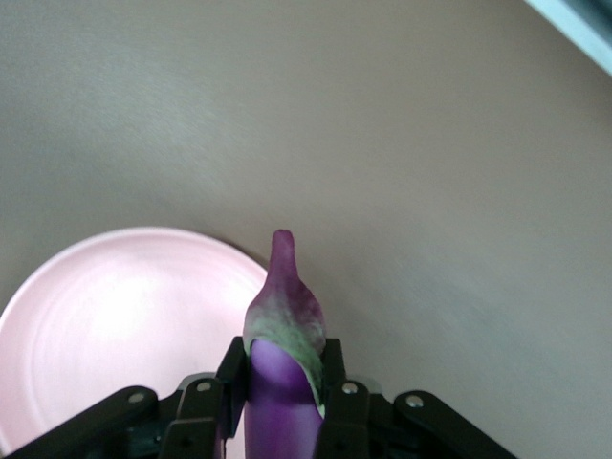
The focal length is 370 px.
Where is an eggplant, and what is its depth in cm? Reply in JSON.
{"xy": [283, 382], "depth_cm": 13.2}
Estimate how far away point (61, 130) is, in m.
0.231
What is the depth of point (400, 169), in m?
0.256
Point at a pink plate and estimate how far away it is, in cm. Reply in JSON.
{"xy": [115, 325], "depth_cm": 23.8}
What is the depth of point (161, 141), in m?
0.238
